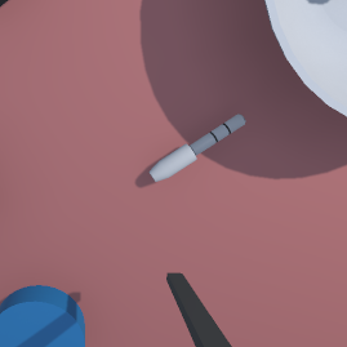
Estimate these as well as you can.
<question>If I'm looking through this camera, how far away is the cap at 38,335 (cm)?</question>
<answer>17.4 cm</answer>
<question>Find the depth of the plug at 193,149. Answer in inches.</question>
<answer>7.3 in</answer>
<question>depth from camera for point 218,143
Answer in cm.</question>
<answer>19.6 cm</answer>
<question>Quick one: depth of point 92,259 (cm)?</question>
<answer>19.1 cm</answer>
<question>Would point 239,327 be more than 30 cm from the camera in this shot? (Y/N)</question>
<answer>N</answer>
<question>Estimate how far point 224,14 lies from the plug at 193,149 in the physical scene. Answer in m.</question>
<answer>0.066 m</answer>
